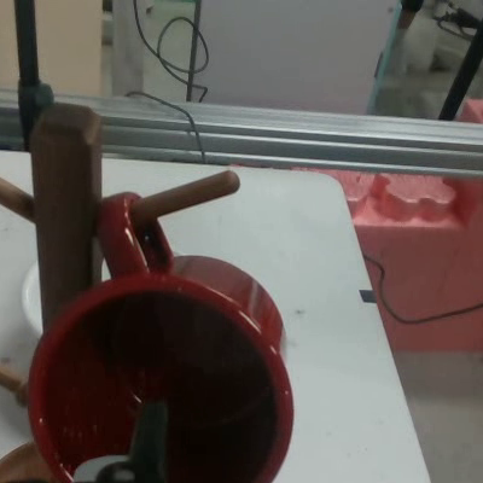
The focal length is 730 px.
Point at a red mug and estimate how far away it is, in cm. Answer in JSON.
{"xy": [182, 331], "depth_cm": 33.3}
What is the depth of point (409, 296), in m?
1.332
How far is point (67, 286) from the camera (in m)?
0.306
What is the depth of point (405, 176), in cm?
124.0
